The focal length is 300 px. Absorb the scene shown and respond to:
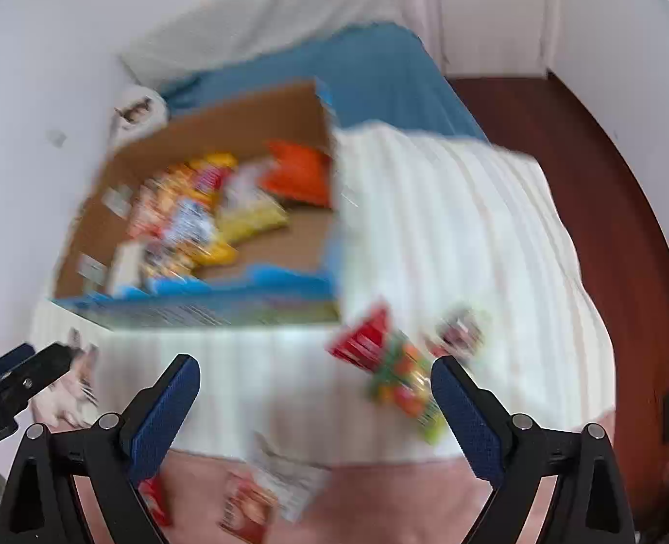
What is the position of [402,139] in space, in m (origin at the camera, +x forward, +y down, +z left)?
(0.407, -0.196, -0.102)

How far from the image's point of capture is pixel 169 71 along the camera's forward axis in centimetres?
124.4

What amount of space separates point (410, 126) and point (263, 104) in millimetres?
561

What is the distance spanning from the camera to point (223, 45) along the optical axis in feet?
3.850

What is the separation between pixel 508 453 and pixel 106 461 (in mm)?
100

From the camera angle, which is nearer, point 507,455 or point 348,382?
point 507,455

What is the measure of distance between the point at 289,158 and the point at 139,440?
0.309 meters

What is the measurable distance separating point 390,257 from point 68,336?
0.549 meters

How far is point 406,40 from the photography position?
38.92 inches

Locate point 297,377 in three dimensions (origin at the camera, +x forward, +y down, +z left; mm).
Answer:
(291, 108, 37)

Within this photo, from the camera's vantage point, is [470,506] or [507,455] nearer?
[507,455]

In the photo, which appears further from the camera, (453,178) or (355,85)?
(355,85)

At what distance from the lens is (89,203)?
30.3 cm

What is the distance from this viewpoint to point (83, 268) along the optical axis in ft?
0.945

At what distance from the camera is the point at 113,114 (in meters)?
1.124

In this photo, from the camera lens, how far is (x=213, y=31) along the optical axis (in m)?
1.098

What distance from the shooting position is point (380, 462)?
0.811 ft
